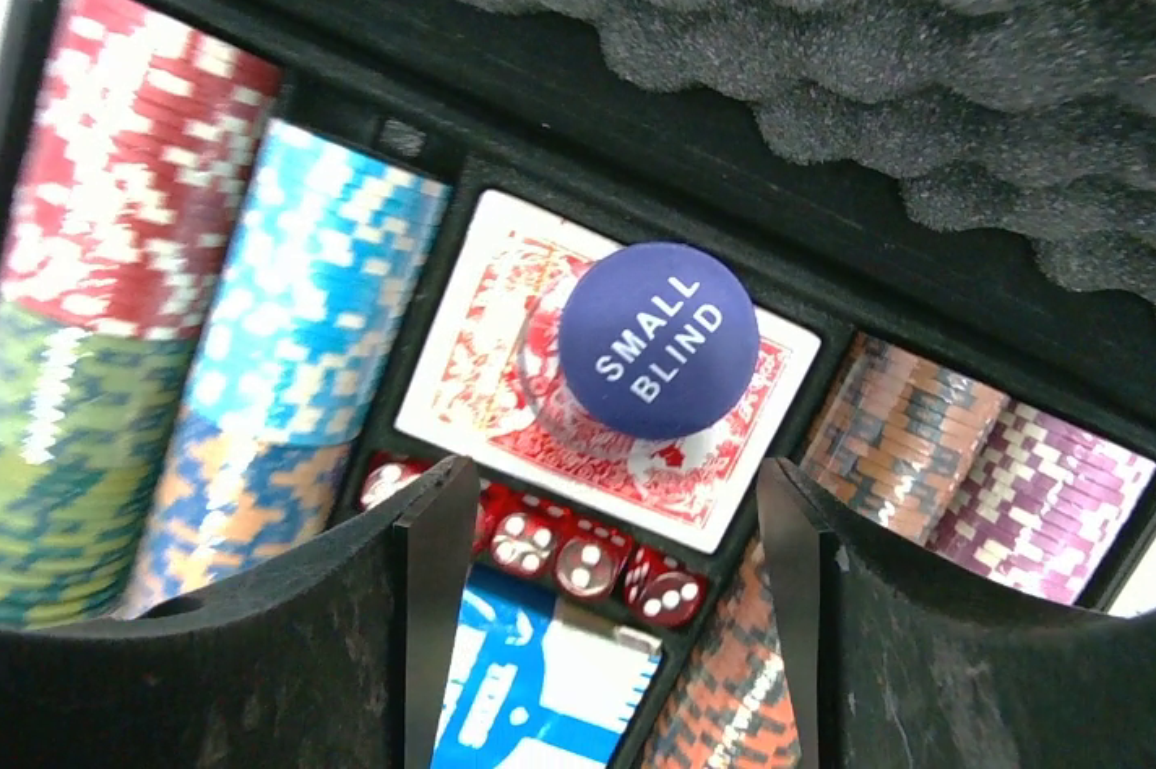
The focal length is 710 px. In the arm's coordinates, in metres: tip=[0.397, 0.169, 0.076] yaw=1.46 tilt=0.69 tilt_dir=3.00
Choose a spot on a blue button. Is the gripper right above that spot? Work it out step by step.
Blue button: pixel (658, 318)
Going straight down, the gripper lands at: (622, 442)
Error right in the picture ≈ 0.009 m
Error up in the picture ≈ 0.030 m
Picture right, in the arm's axes = (cos(yaw), sin(yaw)) = (cos(1.46), sin(1.46)) = (0.111, 0.994)
Picture up, in the arm's axes = (-sin(yaw), cos(yaw)) = (-0.994, 0.111)
Move = error right × picture right + error up × picture up = 0.009 × (0.111, 0.994) + 0.030 × (-0.994, 0.111) = (-0.029, 0.012) m
New position = tip + move = (0.397, 0.169) + (-0.029, 0.012) = (0.368, 0.181) m
Length of the move = √((-0.029)² + 0.012²) = 0.031 m
Lined up (within 0.02 m)? 0.031 ≥ 0.02, so no
